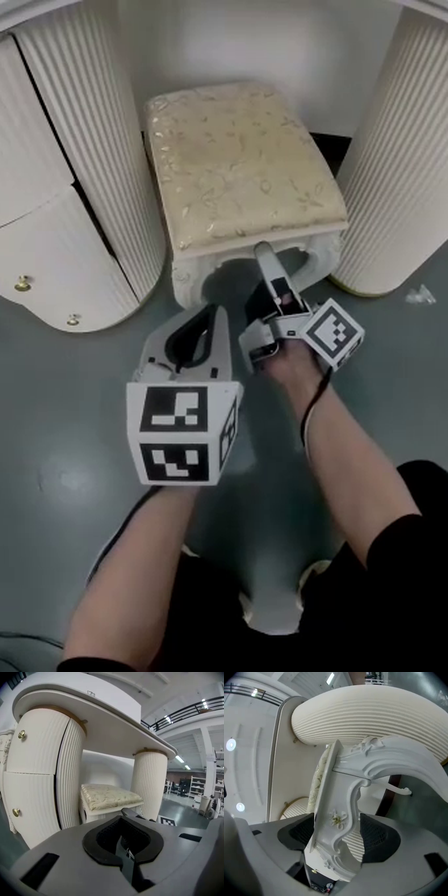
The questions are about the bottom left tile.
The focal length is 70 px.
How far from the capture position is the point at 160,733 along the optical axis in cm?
191.7

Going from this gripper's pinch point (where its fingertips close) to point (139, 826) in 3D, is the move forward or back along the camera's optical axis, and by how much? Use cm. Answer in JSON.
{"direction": "back", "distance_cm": 4.3}

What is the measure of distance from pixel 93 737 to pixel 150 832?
47.3 centimetres

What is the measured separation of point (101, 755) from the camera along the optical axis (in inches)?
27.41

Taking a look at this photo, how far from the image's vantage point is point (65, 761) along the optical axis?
21.2 centimetres

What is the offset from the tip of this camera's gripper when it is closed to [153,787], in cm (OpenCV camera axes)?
(26.9, -2.8, 29.6)

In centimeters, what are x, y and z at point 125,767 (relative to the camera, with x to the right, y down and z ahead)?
(17.5, -21.7, 81.7)

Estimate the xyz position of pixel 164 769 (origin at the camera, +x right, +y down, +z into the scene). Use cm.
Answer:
(38.3, -10.8, 39.0)

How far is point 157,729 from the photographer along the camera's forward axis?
2382 millimetres

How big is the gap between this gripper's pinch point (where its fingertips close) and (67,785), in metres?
0.244

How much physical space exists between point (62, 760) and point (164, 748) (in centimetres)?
53.5

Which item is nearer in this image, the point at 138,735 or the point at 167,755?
the point at 138,735

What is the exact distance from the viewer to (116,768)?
780 millimetres

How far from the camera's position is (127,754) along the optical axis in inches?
22.00

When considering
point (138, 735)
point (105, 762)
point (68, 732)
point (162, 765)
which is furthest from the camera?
point (105, 762)

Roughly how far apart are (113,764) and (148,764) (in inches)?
17.06

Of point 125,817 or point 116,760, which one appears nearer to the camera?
point 125,817

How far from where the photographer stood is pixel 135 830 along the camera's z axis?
0.066 metres

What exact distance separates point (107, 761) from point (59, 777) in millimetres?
590

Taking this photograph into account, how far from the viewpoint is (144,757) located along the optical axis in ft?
1.357

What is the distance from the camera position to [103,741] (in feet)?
1.286

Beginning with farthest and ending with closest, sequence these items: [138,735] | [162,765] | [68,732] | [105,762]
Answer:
[105,762] > [162,765] > [138,735] > [68,732]

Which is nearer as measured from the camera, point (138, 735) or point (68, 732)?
point (68, 732)

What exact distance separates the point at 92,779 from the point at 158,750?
66.5 centimetres

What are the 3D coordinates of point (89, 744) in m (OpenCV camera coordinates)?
(-0.172, -0.298, 0.450)

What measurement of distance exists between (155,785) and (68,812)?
0.532 metres

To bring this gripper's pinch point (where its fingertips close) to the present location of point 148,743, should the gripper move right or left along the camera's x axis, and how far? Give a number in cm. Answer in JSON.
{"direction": "right", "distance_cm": 19.3}
